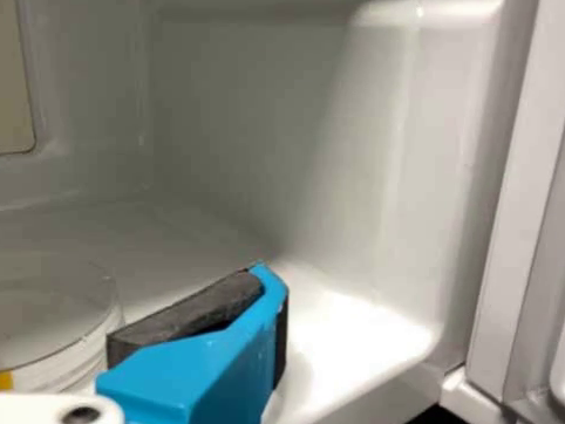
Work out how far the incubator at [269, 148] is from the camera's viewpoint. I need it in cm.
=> 25.7 cm.
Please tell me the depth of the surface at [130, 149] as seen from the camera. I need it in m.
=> 0.336 m.
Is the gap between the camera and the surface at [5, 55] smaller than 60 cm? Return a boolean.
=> True
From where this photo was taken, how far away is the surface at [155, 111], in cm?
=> 33.1 cm.
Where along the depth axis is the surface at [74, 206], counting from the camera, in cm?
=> 30.3 cm.
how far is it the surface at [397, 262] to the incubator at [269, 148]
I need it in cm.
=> 8.6 cm.
